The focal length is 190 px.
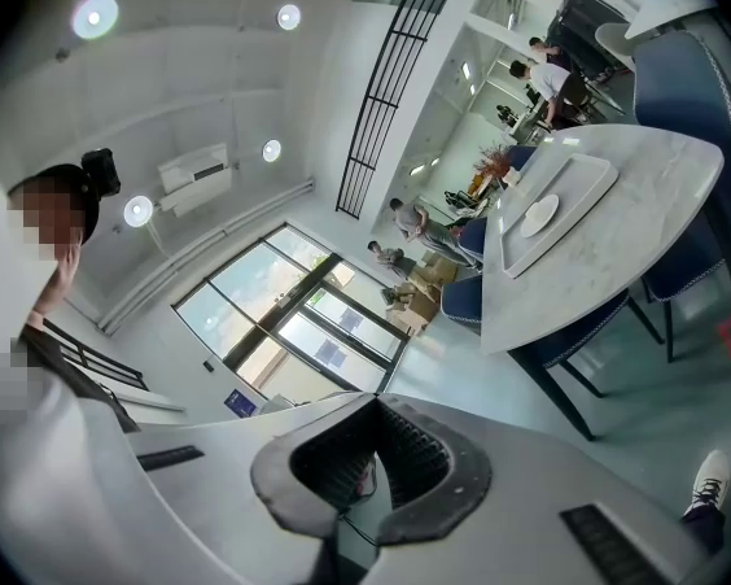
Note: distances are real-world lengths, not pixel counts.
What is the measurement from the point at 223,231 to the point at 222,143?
68.86 inches

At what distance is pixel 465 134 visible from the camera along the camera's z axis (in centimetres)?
440.4

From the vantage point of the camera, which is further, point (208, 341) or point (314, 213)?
point (314, 213)

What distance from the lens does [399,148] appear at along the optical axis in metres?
3.54

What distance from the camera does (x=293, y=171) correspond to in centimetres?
476.4

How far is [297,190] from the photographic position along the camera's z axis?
4798mm

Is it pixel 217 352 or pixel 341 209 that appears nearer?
pixel 217 352

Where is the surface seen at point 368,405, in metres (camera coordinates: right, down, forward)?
(0.001, 0.059, 0.093)

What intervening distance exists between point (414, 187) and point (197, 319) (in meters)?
6.34

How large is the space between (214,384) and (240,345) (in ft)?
2.59

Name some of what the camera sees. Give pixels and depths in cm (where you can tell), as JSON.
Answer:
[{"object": "distant table", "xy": [660, 169]}, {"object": "tray", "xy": [590, 179]}, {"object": "plate", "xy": [541, 213], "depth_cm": 40.6}]

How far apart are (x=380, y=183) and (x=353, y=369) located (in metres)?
4.09

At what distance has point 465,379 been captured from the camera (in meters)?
2.06

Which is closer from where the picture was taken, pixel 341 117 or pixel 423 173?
pixel 341 117

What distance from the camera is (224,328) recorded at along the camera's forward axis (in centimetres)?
307.1

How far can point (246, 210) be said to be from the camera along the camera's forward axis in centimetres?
397.5

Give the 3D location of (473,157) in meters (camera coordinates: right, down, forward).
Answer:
(3.191, -4.086, 4.753)

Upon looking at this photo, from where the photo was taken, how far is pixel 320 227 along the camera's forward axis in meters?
4.75
